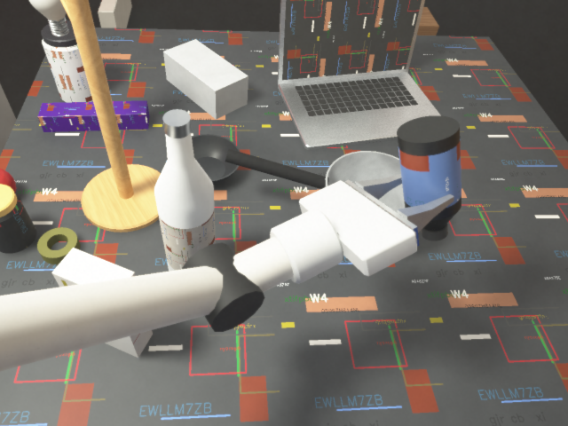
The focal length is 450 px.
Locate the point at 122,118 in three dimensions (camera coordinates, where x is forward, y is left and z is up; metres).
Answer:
(0.886, 0.325, 0.191)

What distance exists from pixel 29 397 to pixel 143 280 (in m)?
0.353

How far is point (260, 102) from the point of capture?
1.011 metres

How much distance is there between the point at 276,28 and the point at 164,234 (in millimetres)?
2217

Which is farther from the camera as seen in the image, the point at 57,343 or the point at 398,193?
the point at 398,193

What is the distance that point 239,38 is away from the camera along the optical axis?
1.180m

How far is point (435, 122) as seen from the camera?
0.481 m

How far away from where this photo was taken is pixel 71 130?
0.888 metres

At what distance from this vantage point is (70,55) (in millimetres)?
854

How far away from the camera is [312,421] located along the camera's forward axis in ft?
1.921

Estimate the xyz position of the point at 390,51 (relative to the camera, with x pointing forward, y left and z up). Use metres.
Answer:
(1.075, -0.253, 0.382)

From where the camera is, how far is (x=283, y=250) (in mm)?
447

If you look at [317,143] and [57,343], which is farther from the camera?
[317,143]

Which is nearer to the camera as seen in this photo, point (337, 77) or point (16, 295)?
point (16, 295)

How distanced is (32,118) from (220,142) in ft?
1.330

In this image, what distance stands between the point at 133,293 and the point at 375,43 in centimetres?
90.5

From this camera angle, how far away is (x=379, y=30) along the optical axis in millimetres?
1031
